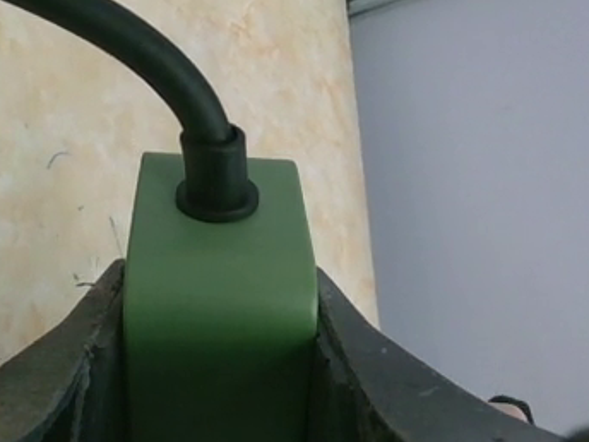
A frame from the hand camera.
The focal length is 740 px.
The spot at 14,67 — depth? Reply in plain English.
The spot at 14,67 sits 337 mm from the camera.
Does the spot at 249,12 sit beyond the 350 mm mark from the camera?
yes
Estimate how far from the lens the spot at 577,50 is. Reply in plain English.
The estimated depth of the spot at 577,50 from the camera is 756 mm.
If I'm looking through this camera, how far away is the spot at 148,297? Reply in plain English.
The spot at 148,297 is at a depth of 106 mm.
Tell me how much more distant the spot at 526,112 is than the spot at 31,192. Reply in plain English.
Along the optical axis, the spot at 526,112 lies beyond the spot at 31,192 by 434 mm.
